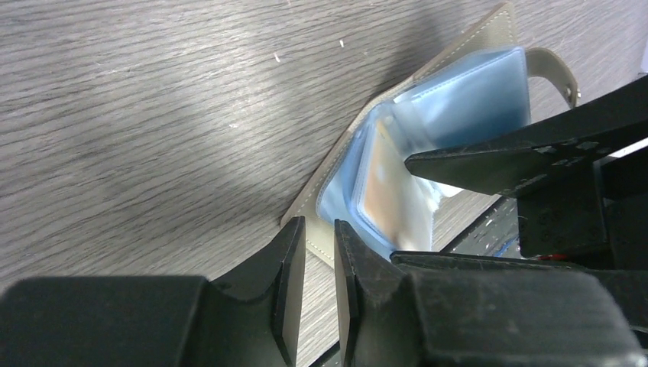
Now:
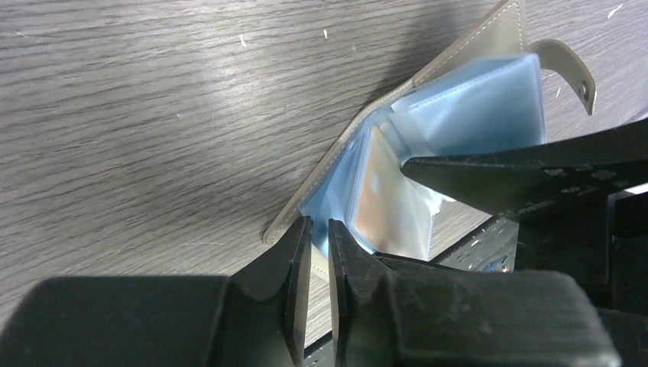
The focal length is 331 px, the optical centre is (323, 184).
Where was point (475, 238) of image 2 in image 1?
[489, 218]
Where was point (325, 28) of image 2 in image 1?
[341, 39]
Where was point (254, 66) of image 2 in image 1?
[287, 77]
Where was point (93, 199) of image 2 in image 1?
[169, 203]
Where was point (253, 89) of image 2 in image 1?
[287, 97]
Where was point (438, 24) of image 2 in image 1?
[434, 23]
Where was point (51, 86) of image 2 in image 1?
[136, 110]
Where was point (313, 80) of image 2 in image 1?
[335, 84]
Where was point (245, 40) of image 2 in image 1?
[279, 56]
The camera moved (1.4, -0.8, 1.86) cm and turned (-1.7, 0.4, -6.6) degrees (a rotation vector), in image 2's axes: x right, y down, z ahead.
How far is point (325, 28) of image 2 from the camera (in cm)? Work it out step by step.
Same point in image 1: (341, 39)
Lens distortion: small
With the camera's turn undone = (341, 39) rotated by (1.7, -0.4, 6.6) degrees = (356, 30)
Shift in x = 356 − 325 = 31 px
Pixels from centre = 356 − 323 = 33 px
Depth = (focal length × move right − pixels from centre × move ahead) / shift = (331 × 1.4 − 33 × 1.86) / 31 = (463.4 − 61.38) / 31 = 402.02 / 31 = 13.0 cm
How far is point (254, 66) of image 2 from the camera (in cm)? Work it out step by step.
Same point in image 1: (287, 77)
Lens distortion: small
With the camera's turn undone = (287, 77) rotated by (1.7, -0.4, 6.6) degrees = (298, 62)
Shift in x = 298 − 254 = 44 px
Pixels from centre = 298 − 323 = -25 px
Depth = (focal length × move right − pixels from centre × move ahead) / shift = (331 × 1.4 − (-25) × 1.86) / 44 = (463.4 − (-46.5)) / 44 = 509.9 / 44 = 11.6 cm
